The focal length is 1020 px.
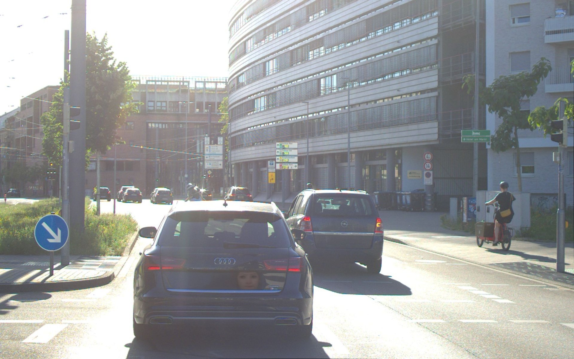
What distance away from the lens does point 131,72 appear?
116ft

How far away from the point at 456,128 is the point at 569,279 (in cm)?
4403

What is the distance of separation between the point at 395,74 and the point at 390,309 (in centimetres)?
5777

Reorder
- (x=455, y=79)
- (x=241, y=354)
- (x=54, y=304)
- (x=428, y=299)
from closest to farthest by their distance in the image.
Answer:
(x=241, y=354) → (x=54, y=304) → (x=428, y=299) → (x=455, y=79)

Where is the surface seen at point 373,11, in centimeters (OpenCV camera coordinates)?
(656, -1207, 7560)

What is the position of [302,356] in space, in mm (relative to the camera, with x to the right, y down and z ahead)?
(161, 1714, 9787)

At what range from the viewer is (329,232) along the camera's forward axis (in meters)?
19.0

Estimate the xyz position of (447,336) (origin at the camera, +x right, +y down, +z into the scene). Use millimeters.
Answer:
(1846, 1814, 11646)

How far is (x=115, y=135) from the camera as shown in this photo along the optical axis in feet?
114

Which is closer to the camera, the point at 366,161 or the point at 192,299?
the point at 192,299

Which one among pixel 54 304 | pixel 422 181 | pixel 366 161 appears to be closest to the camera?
pixel 54 304

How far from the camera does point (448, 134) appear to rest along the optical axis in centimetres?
6409

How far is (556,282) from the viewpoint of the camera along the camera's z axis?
2047 cm

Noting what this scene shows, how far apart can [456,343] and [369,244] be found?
317 inches

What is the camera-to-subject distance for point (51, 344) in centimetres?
1028

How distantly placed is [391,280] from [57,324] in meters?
8.88

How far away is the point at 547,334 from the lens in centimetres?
1213

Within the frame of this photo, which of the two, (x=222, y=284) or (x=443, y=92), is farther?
(x=443, y=92)

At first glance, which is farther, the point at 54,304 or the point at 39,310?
the point at 54,304

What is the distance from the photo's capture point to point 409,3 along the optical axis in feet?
227

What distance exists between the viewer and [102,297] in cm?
1596

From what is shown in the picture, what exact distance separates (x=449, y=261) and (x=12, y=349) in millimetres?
18310

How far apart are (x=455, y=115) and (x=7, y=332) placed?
181 feet
